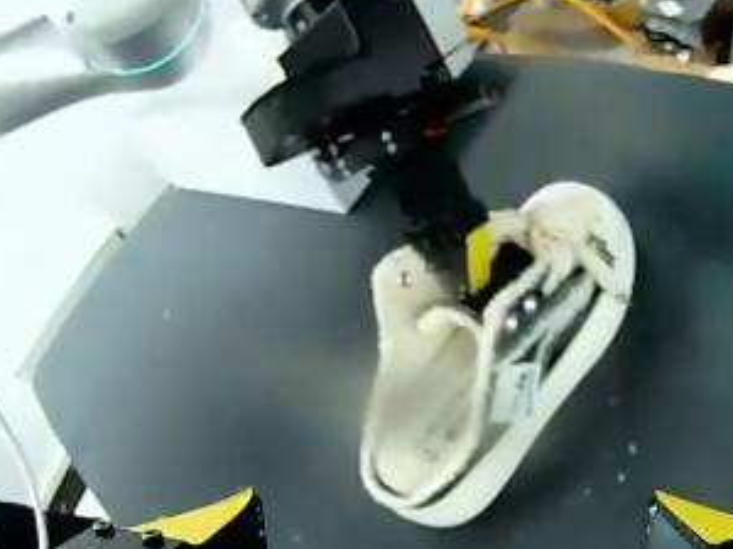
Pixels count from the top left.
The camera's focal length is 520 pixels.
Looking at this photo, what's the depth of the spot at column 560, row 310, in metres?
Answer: 0.279 m.
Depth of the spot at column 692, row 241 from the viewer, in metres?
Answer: 0.330 m.
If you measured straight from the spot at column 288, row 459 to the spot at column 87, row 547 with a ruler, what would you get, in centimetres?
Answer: 31.9 cm.
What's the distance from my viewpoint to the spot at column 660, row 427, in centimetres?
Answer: 26.4 cm.
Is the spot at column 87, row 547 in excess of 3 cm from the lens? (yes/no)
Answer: Yes.
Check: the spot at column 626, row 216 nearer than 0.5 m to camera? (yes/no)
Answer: Yes.
